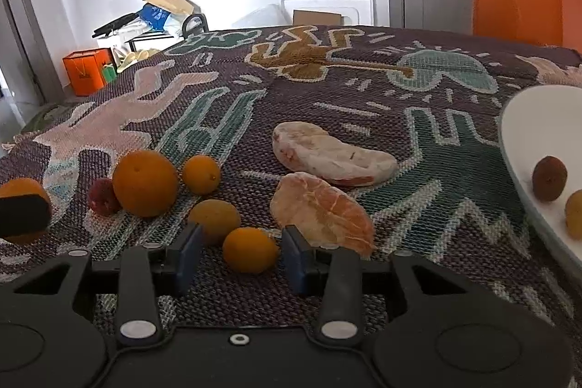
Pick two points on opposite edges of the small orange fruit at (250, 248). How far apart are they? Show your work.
Real size ≈ 2.2 cm
Edge pixels: (248, 272), (252, 227)
Size in pixels = √((252 - 248)² + (272 - 227)²) = 45 px
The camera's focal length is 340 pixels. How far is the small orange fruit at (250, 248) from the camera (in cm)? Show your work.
Depth = focal length × real size / size in pixels = 340 × 2.2 / 45 = 16.6 cm
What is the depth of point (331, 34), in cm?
42.0
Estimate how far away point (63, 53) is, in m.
2.379
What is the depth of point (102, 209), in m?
0.206
